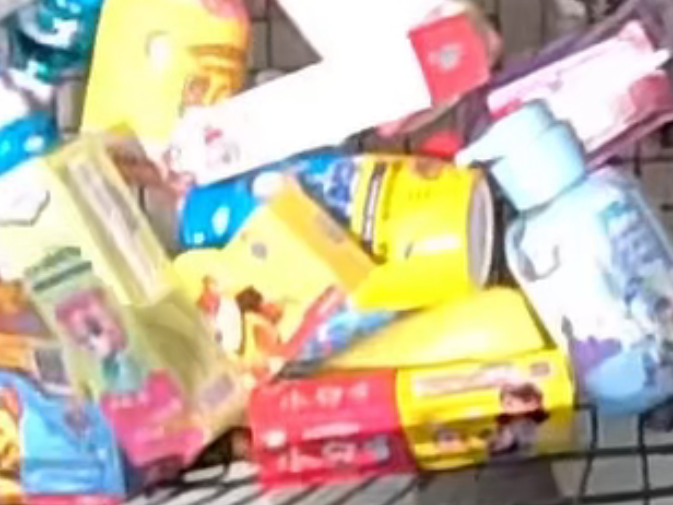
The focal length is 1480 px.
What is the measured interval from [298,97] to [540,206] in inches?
5.54

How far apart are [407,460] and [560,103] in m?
0.203

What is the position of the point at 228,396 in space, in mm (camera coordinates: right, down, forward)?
(-53, 72, 741)

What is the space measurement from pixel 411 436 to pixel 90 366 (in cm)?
16.3

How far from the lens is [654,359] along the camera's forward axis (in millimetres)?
718

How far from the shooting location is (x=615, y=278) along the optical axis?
0.718 metres

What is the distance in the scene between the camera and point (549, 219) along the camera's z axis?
0.728 metres

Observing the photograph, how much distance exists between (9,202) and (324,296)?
154mm

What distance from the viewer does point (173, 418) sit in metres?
0.727

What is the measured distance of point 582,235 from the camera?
28.39 inches

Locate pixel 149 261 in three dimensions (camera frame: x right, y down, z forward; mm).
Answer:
(-90, 5, 728)

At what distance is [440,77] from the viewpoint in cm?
69.2

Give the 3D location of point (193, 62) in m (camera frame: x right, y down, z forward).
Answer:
(-0.073, -0.098, 0.781)

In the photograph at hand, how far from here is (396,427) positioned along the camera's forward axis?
0.740 metres

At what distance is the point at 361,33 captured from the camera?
2.526 ft

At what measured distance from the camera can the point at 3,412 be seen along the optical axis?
0.772 metres
